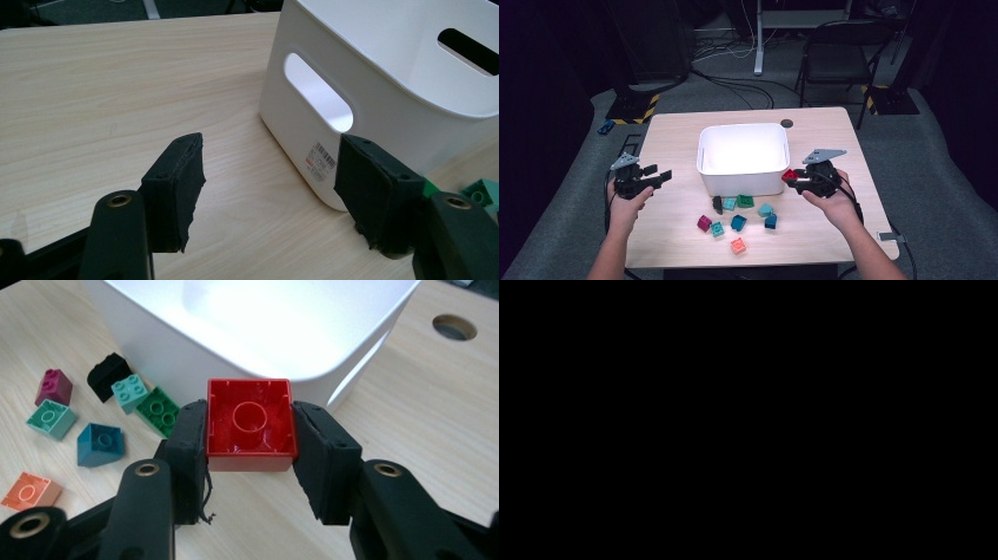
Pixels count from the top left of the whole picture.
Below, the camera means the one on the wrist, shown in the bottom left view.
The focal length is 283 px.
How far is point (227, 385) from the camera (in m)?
0.110
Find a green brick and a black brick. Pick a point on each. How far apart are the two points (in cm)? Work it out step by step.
Green brick: pixel (158, 411), depth ≈ 28.3 cm
Black brick: pixel (109, 375), depth ≈ 30.2 cm
Gap in the image plane ≈ 6.9 cm
Depth gap = 30.2 − 28.3 = 1.9 cm
Straight-line distance = √(gap in the image plane² + depth gap²) = √(6.9² + 1.9²) = 7.2 cm
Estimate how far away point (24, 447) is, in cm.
28.9
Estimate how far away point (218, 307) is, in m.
0.382
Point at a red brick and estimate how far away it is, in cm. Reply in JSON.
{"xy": [250, 423], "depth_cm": 11.2}
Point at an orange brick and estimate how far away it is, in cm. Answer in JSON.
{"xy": [29, 491], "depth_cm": 24.7}
